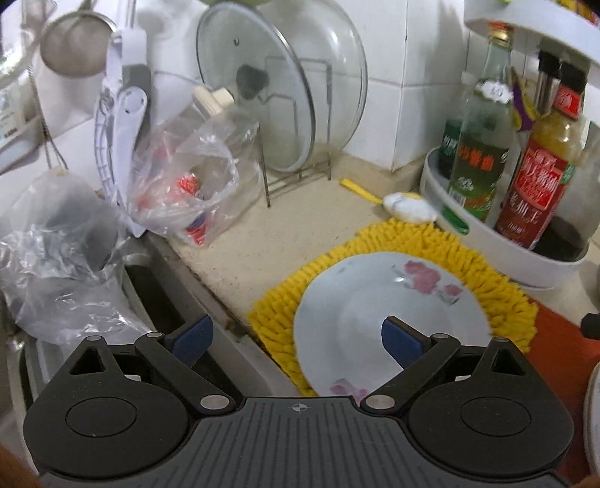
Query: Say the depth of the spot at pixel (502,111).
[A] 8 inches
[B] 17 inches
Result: A
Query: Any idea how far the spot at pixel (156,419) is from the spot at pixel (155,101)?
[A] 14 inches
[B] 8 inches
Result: A
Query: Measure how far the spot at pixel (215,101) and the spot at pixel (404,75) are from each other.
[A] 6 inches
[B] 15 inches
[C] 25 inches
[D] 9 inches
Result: D
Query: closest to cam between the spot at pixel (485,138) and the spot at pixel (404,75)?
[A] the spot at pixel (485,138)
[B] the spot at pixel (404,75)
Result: A
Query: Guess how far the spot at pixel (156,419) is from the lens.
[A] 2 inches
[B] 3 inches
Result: A
